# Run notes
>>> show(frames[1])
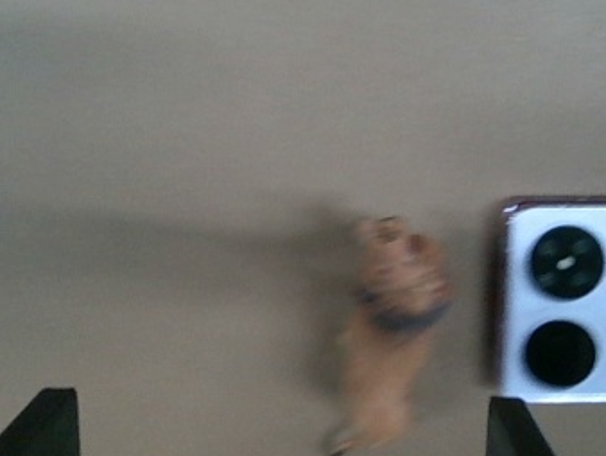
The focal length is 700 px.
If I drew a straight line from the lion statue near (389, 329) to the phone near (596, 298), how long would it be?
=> They're about 8.6cm apart.
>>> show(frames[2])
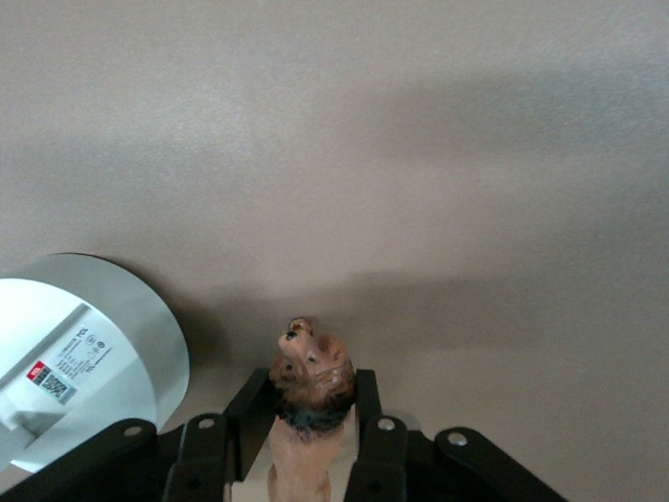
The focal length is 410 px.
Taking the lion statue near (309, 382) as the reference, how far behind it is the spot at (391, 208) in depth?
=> The gap is 4.3cm.
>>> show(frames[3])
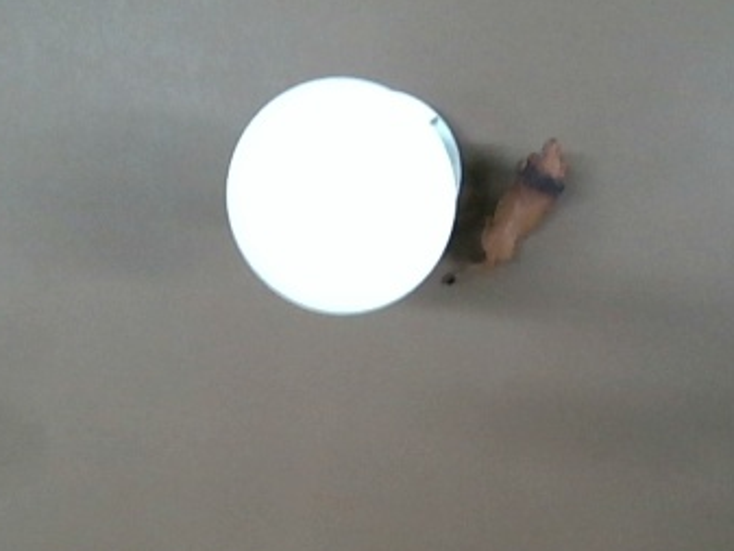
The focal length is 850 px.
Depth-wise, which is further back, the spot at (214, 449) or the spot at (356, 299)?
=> It's the spot at (214, 449).
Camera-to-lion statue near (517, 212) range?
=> 58.5cm from the camera.
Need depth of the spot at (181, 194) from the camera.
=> It's roughly 65.5cm from the lens.
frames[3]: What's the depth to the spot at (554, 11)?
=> Estimated at 61.9cm.
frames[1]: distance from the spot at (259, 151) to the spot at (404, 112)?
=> About 6.0cm apart.
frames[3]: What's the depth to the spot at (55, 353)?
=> Its depth is about 67.9cm.
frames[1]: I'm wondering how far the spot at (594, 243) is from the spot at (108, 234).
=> Around 19.6cm.
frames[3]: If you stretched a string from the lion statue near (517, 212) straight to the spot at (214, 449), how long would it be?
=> Around 30.8cm.
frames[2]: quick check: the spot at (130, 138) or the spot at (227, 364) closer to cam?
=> The spot at (130, 138).
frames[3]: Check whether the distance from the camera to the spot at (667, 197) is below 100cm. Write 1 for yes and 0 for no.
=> 1
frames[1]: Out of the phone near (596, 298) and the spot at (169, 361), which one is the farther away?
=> The spot at (169, 361) is further away.
